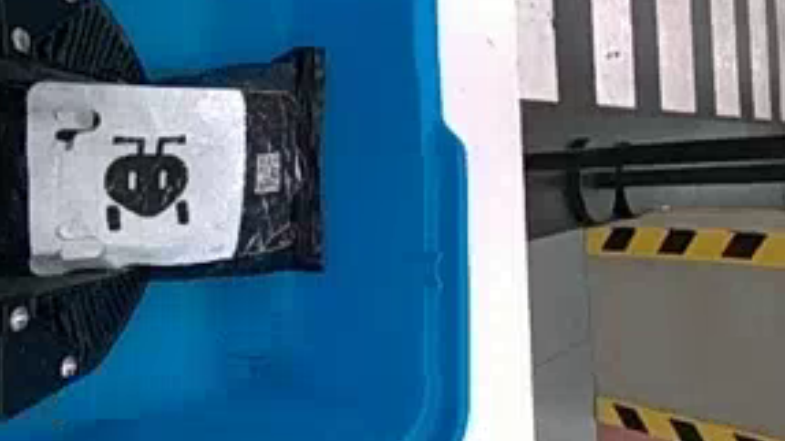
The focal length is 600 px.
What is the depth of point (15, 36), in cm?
14.2
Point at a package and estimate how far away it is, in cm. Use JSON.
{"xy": [113, 176], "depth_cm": 16.8}
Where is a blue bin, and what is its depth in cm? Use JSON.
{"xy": [274, 393], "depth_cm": 23.8}
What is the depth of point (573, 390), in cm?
196.3
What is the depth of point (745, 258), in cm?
176.1
